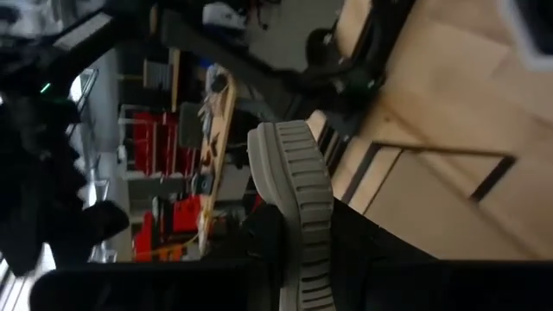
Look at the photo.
Estimate the camera's range to the spot at [232, 90]. Report lengths in meters. Use a full sentence.
Answer: The spot at [232, 90] is at a depth of 1.86 meters.
Let me check the distance from the spot at [114, 115] to the spot at [239, 160]. Report lengths in meters. Use a full sentence.
Answer: The direct distance between the spot at [114, 115] and the spot at [239, 160] works out to 3.32 meters.
Is it the spot at [191, 139] or the spot at [114, 115] that's farther from the camera? Use a full sentence.
Answer: Comparing the spot at [191, 139] with the spot at [114, 115], the object at greater depth is the spot at [114, 115].
Would the spot at [187, 85] be more than 3 meters from the camera in this shot?
Answer: yes
